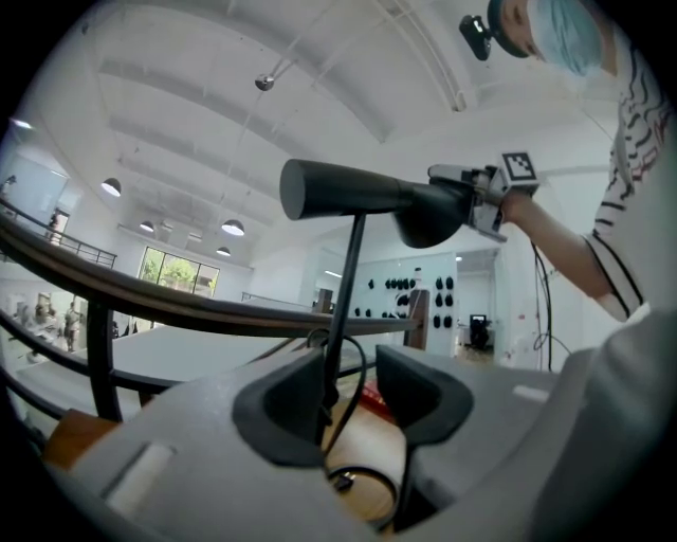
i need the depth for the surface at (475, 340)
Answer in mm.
I'd say 4426 millimeters.
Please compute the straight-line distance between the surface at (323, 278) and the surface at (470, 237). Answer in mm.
Approximately 3872 millimeters.
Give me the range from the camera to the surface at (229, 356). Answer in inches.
Looks like 53.9 inches.
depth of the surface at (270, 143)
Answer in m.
Roughly 2.552 meters from the viewpoint.
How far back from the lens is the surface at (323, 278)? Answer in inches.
That's 182.9 inches.
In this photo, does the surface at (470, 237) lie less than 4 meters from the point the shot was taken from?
yes
